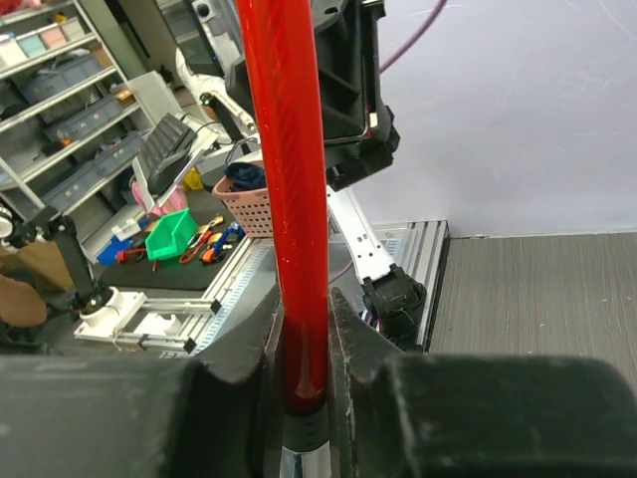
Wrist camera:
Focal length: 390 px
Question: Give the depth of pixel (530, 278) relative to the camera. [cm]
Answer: Roughly 70.0 cm

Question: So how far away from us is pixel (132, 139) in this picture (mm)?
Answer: Roughly 3918 mm

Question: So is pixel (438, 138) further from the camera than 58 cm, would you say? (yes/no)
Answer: Yes

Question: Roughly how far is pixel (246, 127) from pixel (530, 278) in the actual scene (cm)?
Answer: Roughly 111.0 cm

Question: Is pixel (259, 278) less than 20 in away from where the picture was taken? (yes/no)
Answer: No

